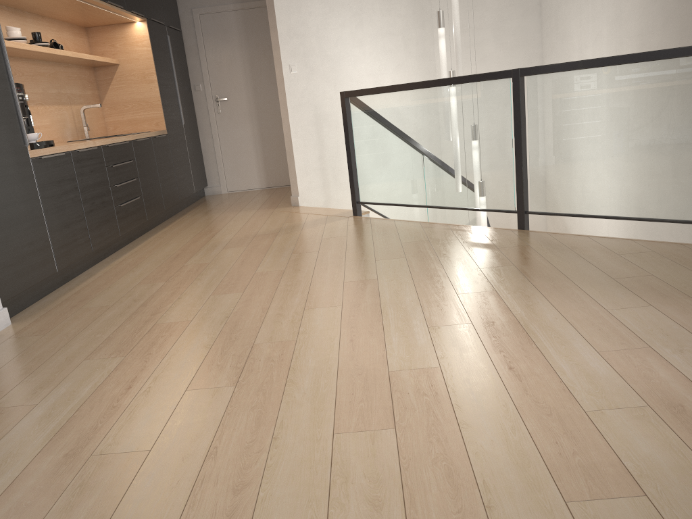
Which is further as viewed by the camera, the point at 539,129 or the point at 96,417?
the point at 539,129

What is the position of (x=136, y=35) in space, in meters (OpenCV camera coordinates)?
(-2.02, -2.15, 5.76)

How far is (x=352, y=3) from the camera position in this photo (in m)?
5.96

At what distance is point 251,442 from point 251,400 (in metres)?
0.27

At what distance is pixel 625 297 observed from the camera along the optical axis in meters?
2.53

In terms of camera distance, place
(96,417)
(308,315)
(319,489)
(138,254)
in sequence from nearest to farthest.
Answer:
(319,489) → (96,417) → (308,315) → (138,254)

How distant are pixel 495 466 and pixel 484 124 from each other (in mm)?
2832

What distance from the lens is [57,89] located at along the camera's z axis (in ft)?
16.6

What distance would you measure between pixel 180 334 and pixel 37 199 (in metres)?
1.51

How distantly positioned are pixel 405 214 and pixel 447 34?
2.68 metres

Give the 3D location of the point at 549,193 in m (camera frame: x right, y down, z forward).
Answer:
(1.26, -0.41, 3.71)

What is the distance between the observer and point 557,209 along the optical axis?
12.1ft

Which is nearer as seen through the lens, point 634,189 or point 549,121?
point 634,189

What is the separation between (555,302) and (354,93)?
268 cm

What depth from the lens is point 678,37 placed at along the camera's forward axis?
4.01 m

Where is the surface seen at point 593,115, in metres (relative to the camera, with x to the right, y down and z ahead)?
(1.40, -0.82, 3.39)

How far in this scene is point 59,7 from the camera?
4700mm

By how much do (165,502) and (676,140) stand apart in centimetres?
297

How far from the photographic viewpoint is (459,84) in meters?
3.97

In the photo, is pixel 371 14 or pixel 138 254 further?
pixel 371 14

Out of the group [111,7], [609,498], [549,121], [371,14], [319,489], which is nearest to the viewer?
[609,498]

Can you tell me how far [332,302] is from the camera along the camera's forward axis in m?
2.88

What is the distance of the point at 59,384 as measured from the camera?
2.30 meters
